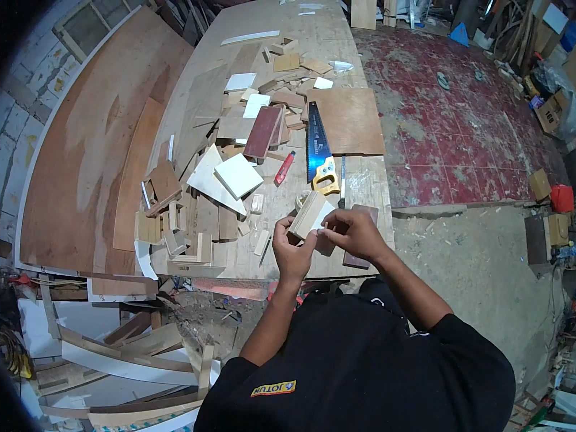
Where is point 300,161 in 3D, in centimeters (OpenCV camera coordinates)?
(4.5, -21.1, 84.7)

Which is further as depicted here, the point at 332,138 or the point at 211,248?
the point at 332,138

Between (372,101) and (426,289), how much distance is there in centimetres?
80.7

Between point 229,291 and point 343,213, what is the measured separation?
0.661 metres

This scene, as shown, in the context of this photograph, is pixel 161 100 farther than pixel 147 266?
Yes

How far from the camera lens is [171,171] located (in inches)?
33.79

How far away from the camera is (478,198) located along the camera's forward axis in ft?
4.046

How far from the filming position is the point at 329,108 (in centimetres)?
83.6

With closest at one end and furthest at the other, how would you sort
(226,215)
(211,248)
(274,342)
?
(274,342), (211,248), (226,215)

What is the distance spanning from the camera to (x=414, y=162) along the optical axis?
53.58 inches

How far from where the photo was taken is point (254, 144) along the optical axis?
2.790 ft

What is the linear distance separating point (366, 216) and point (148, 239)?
82.2 cm

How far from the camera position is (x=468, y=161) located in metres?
1.296

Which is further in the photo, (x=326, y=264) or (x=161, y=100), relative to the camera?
(x=161, y=100)

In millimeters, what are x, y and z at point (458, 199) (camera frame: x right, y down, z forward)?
(1231, -137, 1259)

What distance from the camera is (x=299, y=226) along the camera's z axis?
1.414ft

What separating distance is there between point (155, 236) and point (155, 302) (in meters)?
1.023

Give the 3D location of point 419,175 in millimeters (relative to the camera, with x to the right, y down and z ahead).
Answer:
(918, -295, 1352)

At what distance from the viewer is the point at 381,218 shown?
748 mm

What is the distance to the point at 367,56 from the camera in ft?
5.473

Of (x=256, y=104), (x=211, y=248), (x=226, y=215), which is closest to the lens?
(x=211, y=248)

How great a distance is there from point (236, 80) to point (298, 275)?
1072 mm

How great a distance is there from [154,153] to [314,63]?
967mm
